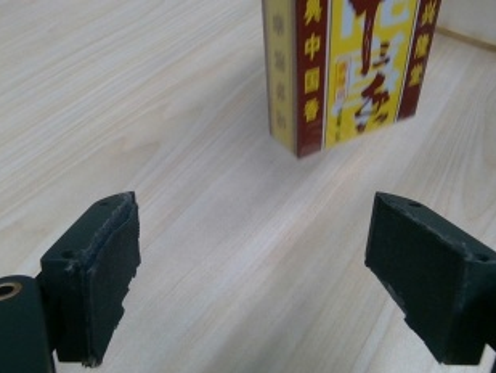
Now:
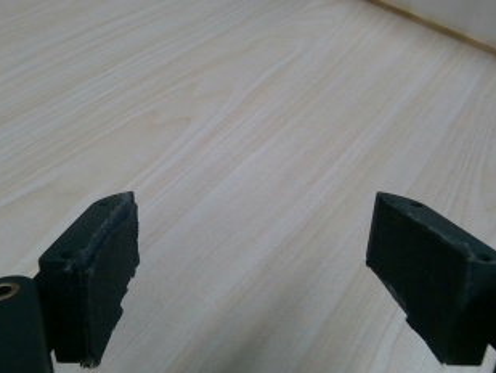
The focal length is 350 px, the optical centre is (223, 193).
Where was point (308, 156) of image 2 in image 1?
[279, 174]
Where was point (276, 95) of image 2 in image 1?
[248, 110]
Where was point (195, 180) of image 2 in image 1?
[161, 208]
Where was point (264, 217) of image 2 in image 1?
[230, 243]
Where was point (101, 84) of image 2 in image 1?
[72, 113]
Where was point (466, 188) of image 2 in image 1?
[446, 197]
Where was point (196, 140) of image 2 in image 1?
[164, 165]
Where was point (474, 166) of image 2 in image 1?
[456, 171]
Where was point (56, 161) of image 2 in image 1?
[25, 198]
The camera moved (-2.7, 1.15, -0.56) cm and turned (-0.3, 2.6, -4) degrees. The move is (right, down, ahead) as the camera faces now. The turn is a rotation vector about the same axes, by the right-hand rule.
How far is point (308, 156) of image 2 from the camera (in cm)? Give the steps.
Match in image 1: (279, 174)
Lens distortion: small
Without the rotation = (279, 174) rotated by (0.3, -2.6, 4) degrees = (264, 176)
Disparity in x = 264 - 308 = -44 px
Pixels from centre = 264 - 223 = 41 px
Depth = (focal length × move right - pixels from centre × move ahead) / disparity = (350 × (-2.7) - 41 × (-0.56)) / (-44) = (-945 - (-22.96)) / (-44) = -922.04 / (-44) = 21.0 cm
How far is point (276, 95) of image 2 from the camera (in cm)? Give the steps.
Match in image 1: (248, 110)
Lens distortion: small
Without the rotation = (248, 110) rotated by (0.3, -2.6, 4) degrees = (238, 110)
Disparity in x = 238 - 276 = -38 px
Pixels from centre = 238 - 223 = 15 px
Depth = (focal length × move right - pixels from centre × move ahead) / disparity = (350 × (-2.7) - 15 × (-0.56)) / (-38) = (-945 - (-8.4)) / (-38) = -936.6 / (-38) = 24.6 cm
